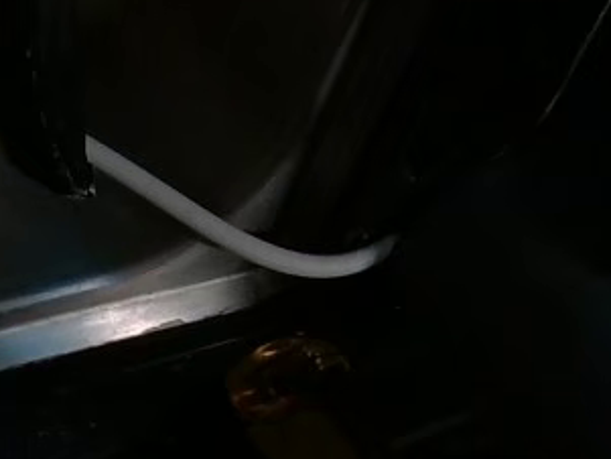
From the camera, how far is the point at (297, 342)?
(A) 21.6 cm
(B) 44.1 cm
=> B
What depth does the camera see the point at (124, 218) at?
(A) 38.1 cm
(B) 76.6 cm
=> A
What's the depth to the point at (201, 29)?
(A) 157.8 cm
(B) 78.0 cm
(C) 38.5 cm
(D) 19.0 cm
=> C
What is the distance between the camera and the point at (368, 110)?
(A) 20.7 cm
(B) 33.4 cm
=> B
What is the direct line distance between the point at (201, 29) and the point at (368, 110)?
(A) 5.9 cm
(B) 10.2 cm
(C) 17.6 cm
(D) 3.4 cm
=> B
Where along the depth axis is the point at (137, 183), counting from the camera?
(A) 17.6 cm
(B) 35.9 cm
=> B
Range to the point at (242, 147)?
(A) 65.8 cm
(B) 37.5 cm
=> B
